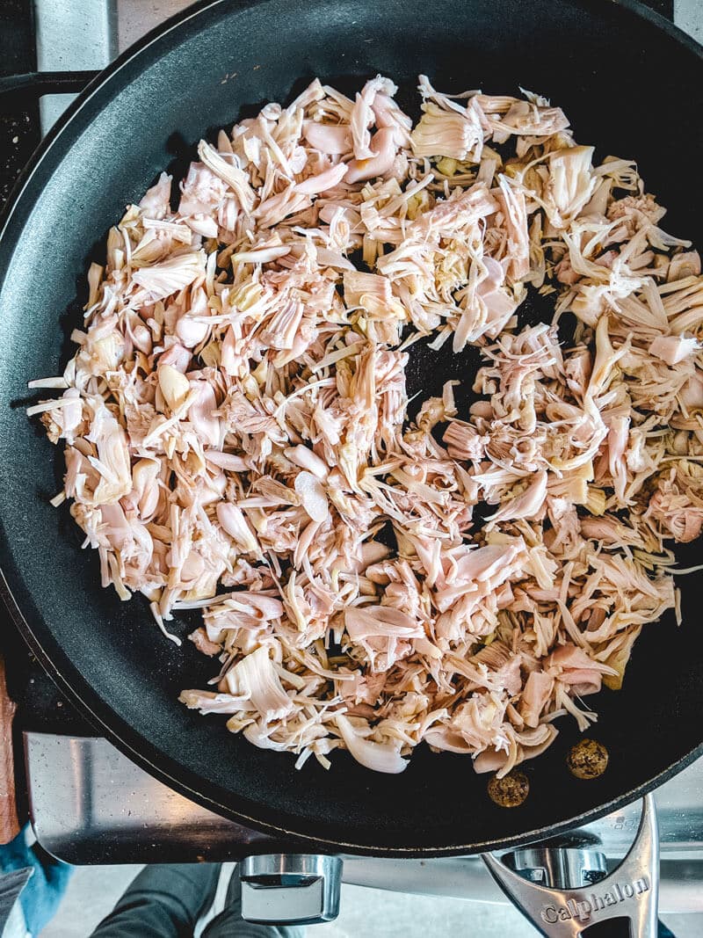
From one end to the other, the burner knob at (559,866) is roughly 0.044 meters.
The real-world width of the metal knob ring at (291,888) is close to 0.043 meters.
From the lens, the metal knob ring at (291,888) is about 0.505 meters away.
